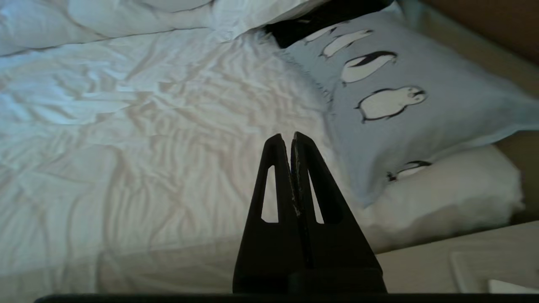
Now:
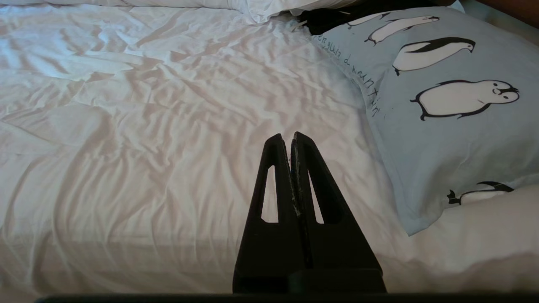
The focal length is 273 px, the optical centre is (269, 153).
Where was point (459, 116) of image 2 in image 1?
[387, 117]
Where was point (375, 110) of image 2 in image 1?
[333, 116]
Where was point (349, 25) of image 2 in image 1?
[306, 41]
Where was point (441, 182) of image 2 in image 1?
[380, 167]
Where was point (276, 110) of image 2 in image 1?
[257, 124]
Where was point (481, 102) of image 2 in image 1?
[400, 105]
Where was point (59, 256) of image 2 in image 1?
[113, 268]
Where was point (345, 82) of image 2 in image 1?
[310, 88]
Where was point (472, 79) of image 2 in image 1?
[395, 86]
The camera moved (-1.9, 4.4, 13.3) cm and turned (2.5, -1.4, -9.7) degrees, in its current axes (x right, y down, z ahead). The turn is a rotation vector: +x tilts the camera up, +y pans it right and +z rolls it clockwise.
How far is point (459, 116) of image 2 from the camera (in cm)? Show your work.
Same point in image 1: (387, 117)
Lens distortion: small
Corrected for the turn = (387, 117) rotated by (-2.5, 1.4, 9.7) degrees = (398, 150)
Parallax in x = 398 - 459 = -61 px
Pixels from centre = 398 - 269 = 129 px
Depth = (focal length * move right - pixels from centre * move ahead) / parallax = (273 * (-1.9) - 129 * 13.3) / (-61) = (-518.7 - 1715.7) / (-61) = -2234.4 / (-61) = 36.6 cm
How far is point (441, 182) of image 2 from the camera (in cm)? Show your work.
Same point in image 1: (380, 167)
Lens distortion: small
Corrected for the turn = (380, 167) rotated by (-2.5, 1.4, 9.7) degrees = (383, 199)
Parallax in x = 383 - 441 = -58 px
Pixels from centre = 383 - 269 = 114 px
Depth = (focal length * move right - pixels from centre * move ahead) / parallax = (273 * (-1.9) - 114 * 13.3) / (-58) = (-518.7 - 1516.2) / (-58) = -2034.9 / (-58) = 35.1 cm
